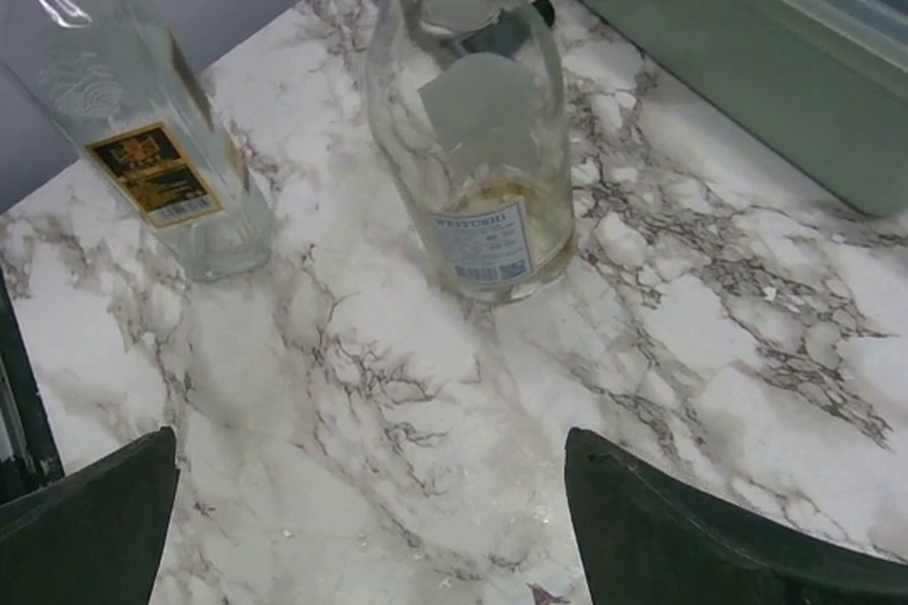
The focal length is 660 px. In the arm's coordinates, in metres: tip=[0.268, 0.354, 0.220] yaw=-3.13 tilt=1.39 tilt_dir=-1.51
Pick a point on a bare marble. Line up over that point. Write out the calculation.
Bare marble: at (373, 592)
Spot straight below the gripper: (502, 599)
Gap right in the image: about -0.066 m
Gap up in the image: about 0.008 m
Image right, in the arm's axes = (cos(yaw), sin(yaw)) = (cos(-3.13), sin(-3.13)) = (-1.000, -0.012)
Image up, in the arm's axes = (-sin(yaw), cos(yaw)) = (0.012, -1.000)
Move = gap right * image right + gap up * image up = -0.066 * (-1.000, -0.012) + 0.008 * (0.012, -1.000) = (0.066, -0.007) m
New position = tip + move = (0.268, 0.354) + (0.066, -0.007) = (0.334, 0.347) m
Length of the move = sqrt(0.066^2 + (-0.007)^2) = 0.066 m
Lined up before the move (within 0.02 m)? 0.066 >= 0.02, so no
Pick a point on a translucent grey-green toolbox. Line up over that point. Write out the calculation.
Translucent grey-green toolbox: at (806, 44)
Spot straight below the gripper: (502, 599)
Gap right in the image: about 0.174 m
Gap up in the image: about 0.214 m
Image right, in the arm's axes = (cos(yaw), sin(yaw)) = (cos(-3.13), sin(-3.13)) = (-1.000, -0.012)
Image up, in the arm's axes = (-sin(yaw), cos(yaw)) = (0.012, -1.000)
Move = gap right * image right + gap up * image up = 0.174 * (-1.000, -0.012) + 0.214 * (0.012, -1.000) = (-0.171, -0.216) m
New position = tip + move = (0.268, 0.354) + (-0.171, -0.216) = (0.097, 0.138) m
Length of the move = sqrt((-0.171)^2 + (-0.216)^2) = 0.275 m
Lined up before the move (within 0.02 m)? 0.275 >= 0.02, so no
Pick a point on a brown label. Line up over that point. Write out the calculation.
Brown label: at (144, 159)
Spot straight below the gripper: (502, 599)
Gap right in the image: about -0.155 m
Gap up in the image: about 0.217 m
Image right, in the arm's axes = (cos(yaw), sin(yaw)) = (cos(-3.13), sin(-3.13)) = (-1.000, -0.012)
Image up, in the arm's axes = (-sin(yaw), cos(yaw)) = (0.012, -1.000)
Move = gap right * image right + gap up * image up = -0.155 * (-1.000, -0.012) + 0.217 * (0.012, -1.000) = (0.158, -0.215) m
New position = tip + move = (0.268, 0.354) + (0.158, -0.215) = (0.426, 0.139) m
Length of the move = sqrt(0.158^2 + (-0.215)^2) = 0.267 m
Lined up before the move (within 0.02 m)? 0.267 >= 0.02, so no
